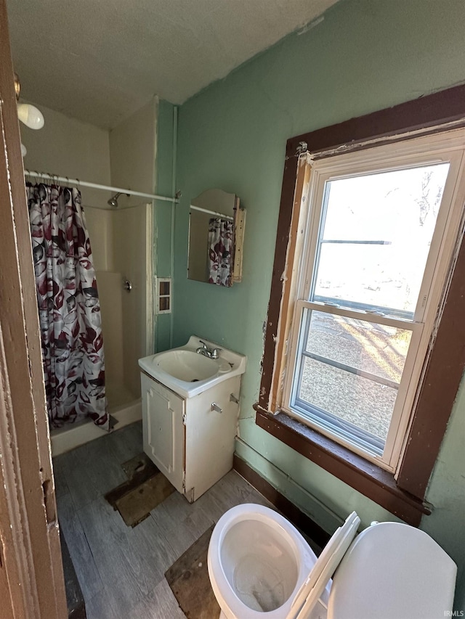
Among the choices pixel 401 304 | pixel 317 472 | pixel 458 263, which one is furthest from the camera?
pixel 317 472

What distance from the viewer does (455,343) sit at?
2.69 ft

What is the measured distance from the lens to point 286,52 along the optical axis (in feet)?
3.61

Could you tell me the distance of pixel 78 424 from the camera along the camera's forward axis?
70.6 inches

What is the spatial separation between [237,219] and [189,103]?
35.9 inches

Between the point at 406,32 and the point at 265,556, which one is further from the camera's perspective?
the point at 265,556

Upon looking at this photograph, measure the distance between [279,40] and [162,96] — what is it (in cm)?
81

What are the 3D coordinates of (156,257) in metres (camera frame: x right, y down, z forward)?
(-0.55, -0.38, 1.81)

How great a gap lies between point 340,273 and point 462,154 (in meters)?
0.54

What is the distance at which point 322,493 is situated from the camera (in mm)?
1209

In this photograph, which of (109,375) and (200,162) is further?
(109,375)

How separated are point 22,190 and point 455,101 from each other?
1163 millimetres

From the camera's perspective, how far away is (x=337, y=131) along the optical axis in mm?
990

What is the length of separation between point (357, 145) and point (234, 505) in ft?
6.18

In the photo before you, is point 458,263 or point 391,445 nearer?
point 458,263

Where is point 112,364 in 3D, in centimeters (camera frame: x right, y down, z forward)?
(-115, 53, 237)

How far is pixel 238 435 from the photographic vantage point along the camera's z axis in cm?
158

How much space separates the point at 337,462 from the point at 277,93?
5.62ft

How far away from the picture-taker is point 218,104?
4.63ft

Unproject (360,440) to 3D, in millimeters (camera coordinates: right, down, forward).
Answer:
(590, 605, 1148)

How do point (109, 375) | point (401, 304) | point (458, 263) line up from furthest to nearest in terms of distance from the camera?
point (109, 375) > point (401, 304) > point (458, 263)

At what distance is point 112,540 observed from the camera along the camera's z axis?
4.00 ft

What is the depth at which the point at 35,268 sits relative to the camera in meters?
1.49
